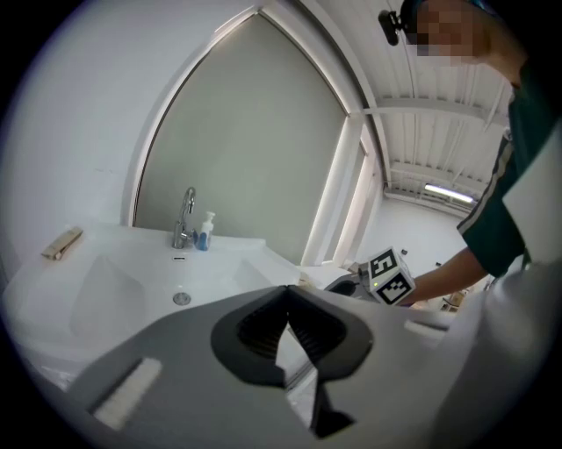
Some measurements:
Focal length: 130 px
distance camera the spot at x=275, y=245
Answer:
Measured from the camera, the spot at x=275, y=245 is 118 cm away.
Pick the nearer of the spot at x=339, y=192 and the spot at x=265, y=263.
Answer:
Of the spot at x=339, y=192 and the spot at x=265, y=263, the shallower in depth is the spot at x=265, y=263.
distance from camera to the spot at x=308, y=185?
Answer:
The range from the camera to the spot at x=308, y=185 is 126 cm.
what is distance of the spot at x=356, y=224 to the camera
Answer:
The camera is separated from the spot at x=356, y=224 by 216 cm.
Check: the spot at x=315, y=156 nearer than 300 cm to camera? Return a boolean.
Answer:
true
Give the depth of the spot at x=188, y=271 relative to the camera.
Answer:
From the lens, the spot at x=188, y=271 is about 45 cm away.
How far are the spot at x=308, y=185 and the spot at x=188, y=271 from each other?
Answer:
The actual distance between the spot at x=308, y=185 and the spot at x=188, y=271 is close to 117 cm.
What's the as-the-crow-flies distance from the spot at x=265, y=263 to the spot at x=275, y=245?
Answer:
The 3D distance between the spot at x=265, y=263 and the spot at x=275, y=245 comes to 52 cm.
